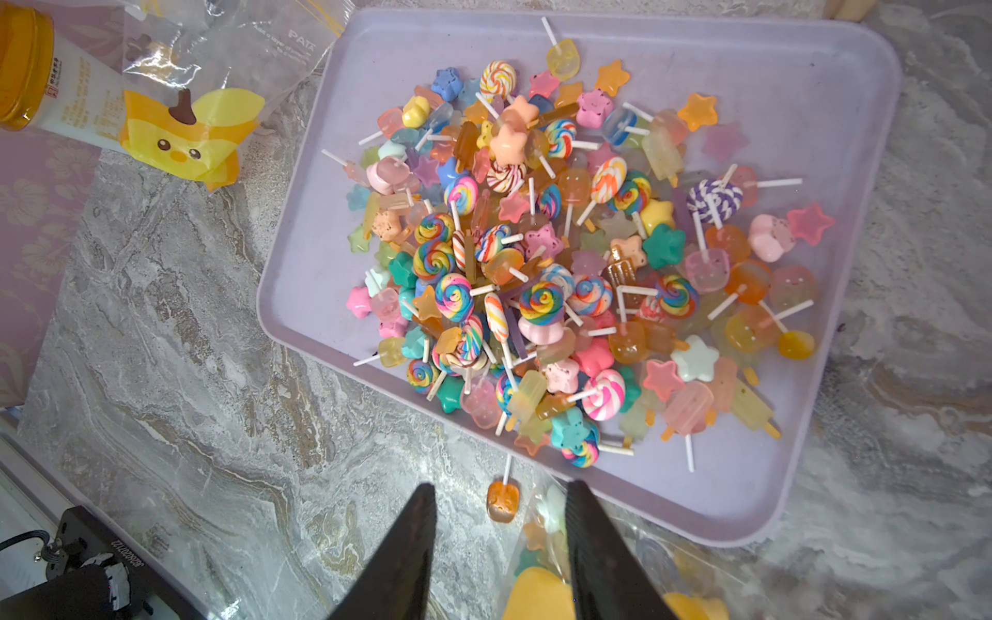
Quick one: fingertip distance to the lilac tray @ <805, 80> (mm)? Reply in plain English.
About 264 millimeters from the lilac tray @ <805, 80>.

how far do the fingers have to go forward to get to the candies @ <537, 268>
(in mm) Reply in plain English.
108 millimeters from the fingertips.

Is the candies @ <537, 268> positioned to the left or right of the gripper in this frame? Reply in plain English.
Confirmed: right.

